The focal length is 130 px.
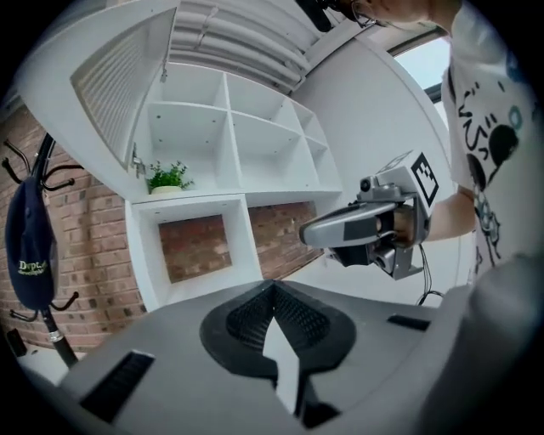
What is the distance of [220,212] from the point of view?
0.484 metres

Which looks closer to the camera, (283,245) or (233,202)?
(233,202)

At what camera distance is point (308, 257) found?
3.000 ft

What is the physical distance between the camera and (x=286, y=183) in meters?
0.756

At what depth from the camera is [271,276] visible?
705mm

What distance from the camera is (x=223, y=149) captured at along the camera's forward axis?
425 millimetres

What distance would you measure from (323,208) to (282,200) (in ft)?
1.356

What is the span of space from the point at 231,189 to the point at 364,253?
1.070 feet

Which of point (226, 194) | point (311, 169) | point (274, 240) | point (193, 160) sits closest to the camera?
point (226, 194)

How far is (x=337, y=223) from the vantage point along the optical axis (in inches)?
4.72

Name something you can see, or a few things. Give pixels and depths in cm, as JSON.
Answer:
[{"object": "small potted plant", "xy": [167, 177], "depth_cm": 35.7}]

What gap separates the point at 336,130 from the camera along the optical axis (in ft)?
3.195

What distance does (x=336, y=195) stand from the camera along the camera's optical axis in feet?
2.662

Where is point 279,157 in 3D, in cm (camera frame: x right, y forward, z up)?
(4.8, 75.8, 36.5)

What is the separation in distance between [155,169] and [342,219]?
0.618 metres

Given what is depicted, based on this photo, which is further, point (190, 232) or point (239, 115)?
point (190, 232)

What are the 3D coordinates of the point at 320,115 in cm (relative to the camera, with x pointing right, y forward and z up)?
(48.8, 105.7, 101.1)

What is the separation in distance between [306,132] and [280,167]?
1.381ft
